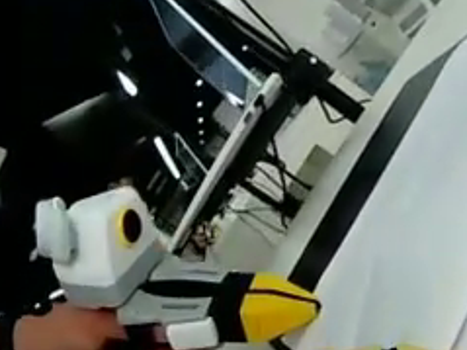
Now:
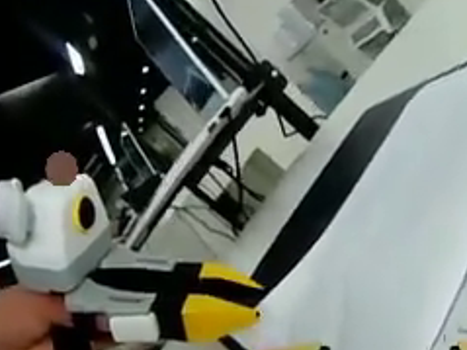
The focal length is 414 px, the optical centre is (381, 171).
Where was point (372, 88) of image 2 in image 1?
[411, 62]
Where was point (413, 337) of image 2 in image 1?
[444, 316]
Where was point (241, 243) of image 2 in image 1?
[290, 236]
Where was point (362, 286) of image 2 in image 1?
[394, 261]
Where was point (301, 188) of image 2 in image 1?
[344, 171]
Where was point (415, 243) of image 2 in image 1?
[450, 204]
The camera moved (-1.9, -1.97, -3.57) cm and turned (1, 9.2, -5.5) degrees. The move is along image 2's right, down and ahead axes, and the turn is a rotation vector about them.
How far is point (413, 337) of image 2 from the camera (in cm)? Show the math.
In image 1: (444, 316)
Lens distortion: too large to triangulate
Estimated depth ≈ 17.1 cm
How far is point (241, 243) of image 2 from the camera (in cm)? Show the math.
In image 1: (290, 236)
Lens distortion: too large to triangulate
Estimated depth ≈ 50.6 cm
